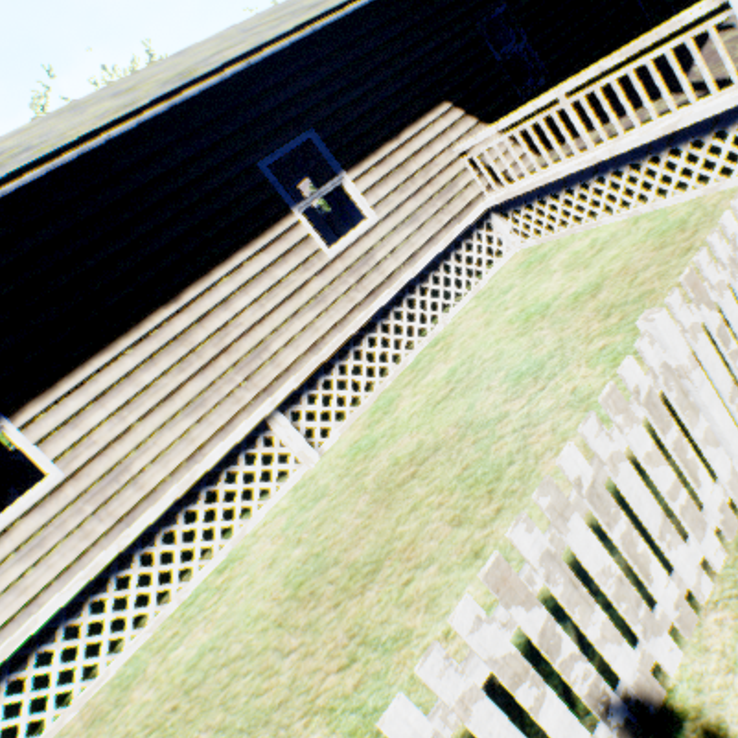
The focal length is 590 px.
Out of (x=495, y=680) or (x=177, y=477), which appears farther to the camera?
(x=177, y=477)

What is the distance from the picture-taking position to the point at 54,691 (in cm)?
702

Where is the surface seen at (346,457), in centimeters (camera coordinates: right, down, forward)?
(-22, 106, 769)

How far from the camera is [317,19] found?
272 inches

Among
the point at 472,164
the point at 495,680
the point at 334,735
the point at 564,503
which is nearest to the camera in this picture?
the point at 564,503

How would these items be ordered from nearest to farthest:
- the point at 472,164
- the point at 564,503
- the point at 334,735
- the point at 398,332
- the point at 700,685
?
the point at 564,503 < the point at 700,685 < the point at 334,735 < the point at 472,164 < the point at 398,332

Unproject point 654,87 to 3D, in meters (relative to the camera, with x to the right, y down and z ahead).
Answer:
(4.69, -4.64, 8.67)

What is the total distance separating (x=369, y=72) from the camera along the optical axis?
28.4ft

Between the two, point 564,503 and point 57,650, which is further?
point 57,650

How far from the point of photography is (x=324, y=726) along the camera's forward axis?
433 centimetres

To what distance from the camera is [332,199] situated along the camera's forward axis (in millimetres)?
13019

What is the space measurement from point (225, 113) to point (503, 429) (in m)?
5.46

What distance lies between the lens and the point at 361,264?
28.0 feet

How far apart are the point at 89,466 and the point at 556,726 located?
594 centimetres

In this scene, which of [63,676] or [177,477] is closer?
[177,477]

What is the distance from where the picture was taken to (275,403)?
7.85m

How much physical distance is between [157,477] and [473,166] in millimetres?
6568

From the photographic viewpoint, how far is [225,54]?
7.32 metres

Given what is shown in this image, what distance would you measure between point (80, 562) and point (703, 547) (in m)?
6.33

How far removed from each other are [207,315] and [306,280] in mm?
1376

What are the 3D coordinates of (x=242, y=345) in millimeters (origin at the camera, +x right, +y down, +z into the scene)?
(-1558, -354, 7789)

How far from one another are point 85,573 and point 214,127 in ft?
17.5

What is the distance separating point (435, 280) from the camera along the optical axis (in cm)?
1195
